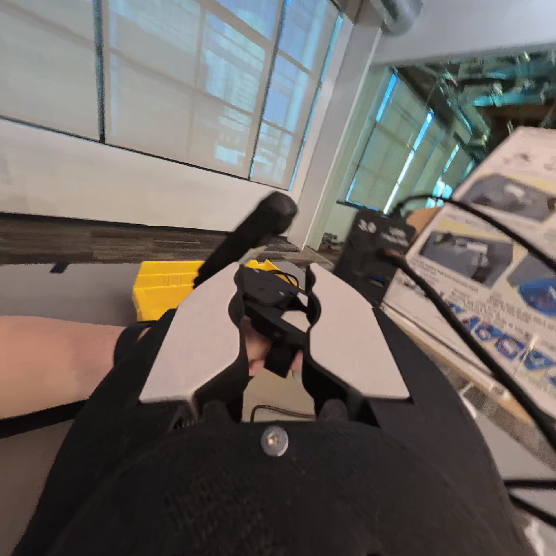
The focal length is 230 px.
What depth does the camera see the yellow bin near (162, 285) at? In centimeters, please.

around 45.9cm

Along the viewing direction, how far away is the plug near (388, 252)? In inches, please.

around 7.0in

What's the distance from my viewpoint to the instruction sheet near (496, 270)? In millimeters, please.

around 371mm

